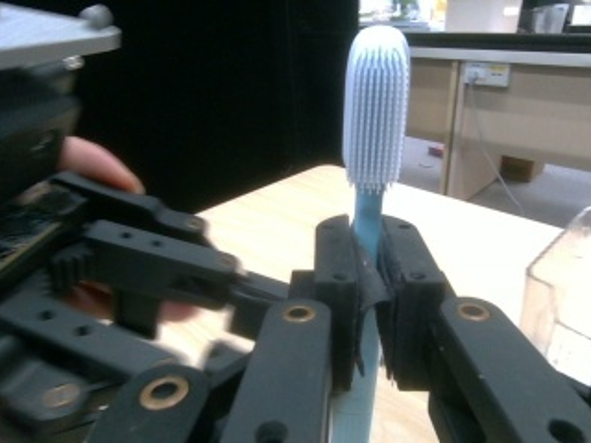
Give me the depth of the spot at (558, 28). Round it.
148 centimetres
Give me the depth of the toothbrush at (377, 111). Round it.
8 centimetres
Give me the depth of the spot at (141, 218). Round it.
15 centimetres
Give me the depth of the spot at (488, 220). Round it.
47 centimetres
Give me the depth of the spot at (401, 331). Round it.
8 centimetres
Give me the depth of the spot at (313, 205). Round it.
53 centimetres
